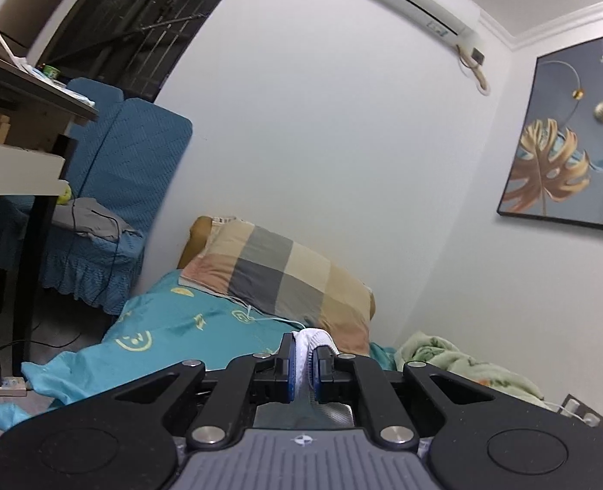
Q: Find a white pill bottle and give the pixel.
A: not in frame
Q: Find a blue sofa and give the pixel.
A: (127, 171)
Q: Distance of the point at (515, 128) relative to the point at (281, 321)?
A: 1.49 m
Q: Do you have the checked pillow in sight? Answer yes or no.
A: yes
